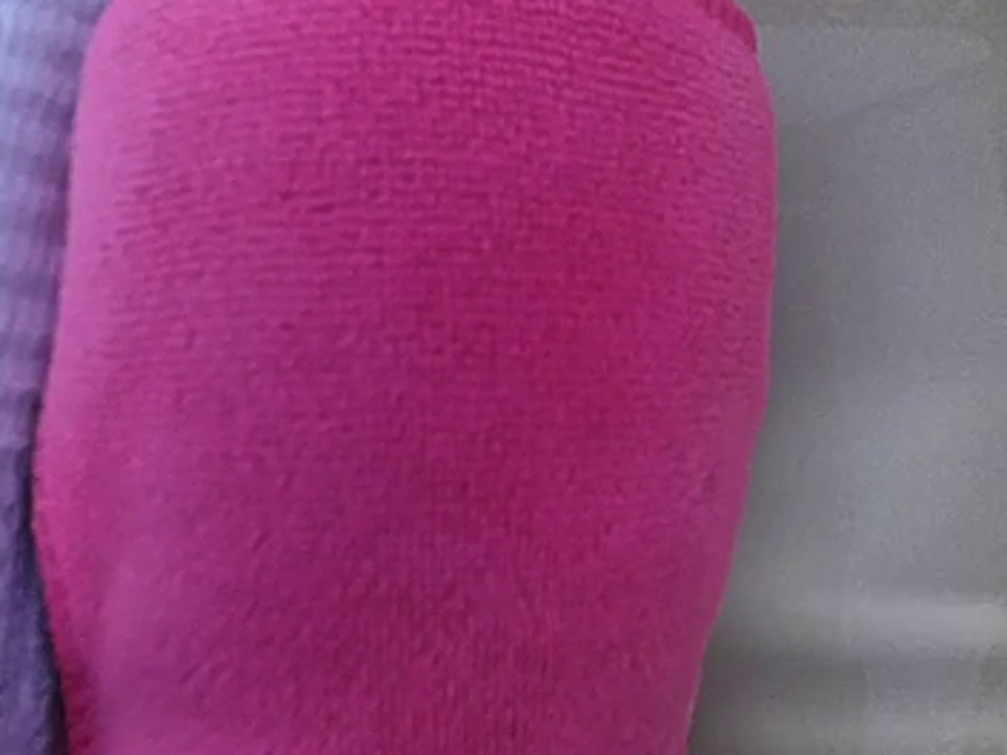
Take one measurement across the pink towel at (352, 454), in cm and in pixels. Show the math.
Real size ≈ 6.7 cm
Endpoints: (42, 430), (744, 485)
Size in the image = √((744 − 42)² + (485 − 430)²) = 704 px
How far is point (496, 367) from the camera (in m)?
0.077
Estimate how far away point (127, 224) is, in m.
0.082
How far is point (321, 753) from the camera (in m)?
0.077
